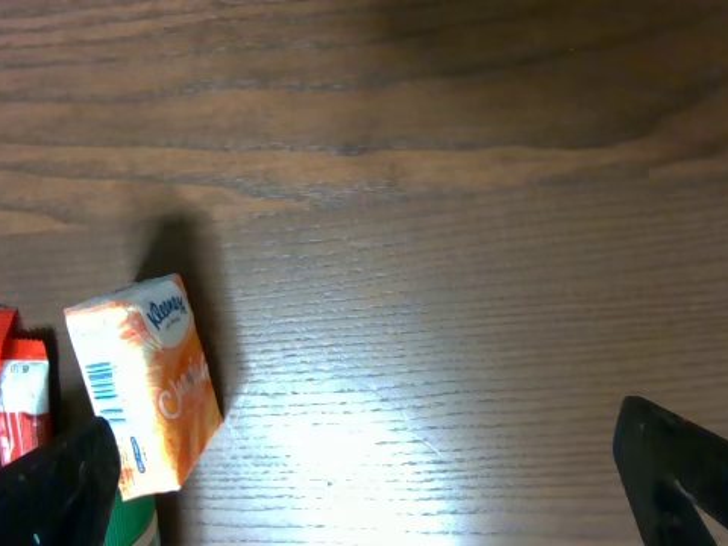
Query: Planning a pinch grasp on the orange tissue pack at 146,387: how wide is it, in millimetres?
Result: Looks like 47 mm.
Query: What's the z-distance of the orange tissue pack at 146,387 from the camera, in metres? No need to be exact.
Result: Its depth is about 0.17 m.
